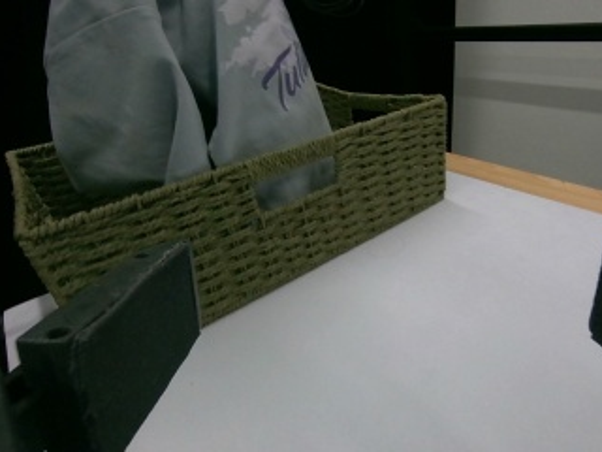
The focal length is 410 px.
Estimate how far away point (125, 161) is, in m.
0.303
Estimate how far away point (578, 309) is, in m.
0.303
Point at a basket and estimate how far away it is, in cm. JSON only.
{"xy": [364, 177], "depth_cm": 39.3}
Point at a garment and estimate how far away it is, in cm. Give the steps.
Position in the image: (175, 85)
Edges: (47, 98), (309, 68)
Size in pixels = √((309 - 47)² + (98 - 68)²) = 264 px
Actual size ≈ 19.5 cm
Depth = focal length × actual size / size in pixels = 410 × 19.5 / 264 = 30.3 cm
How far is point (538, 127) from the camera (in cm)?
152.3
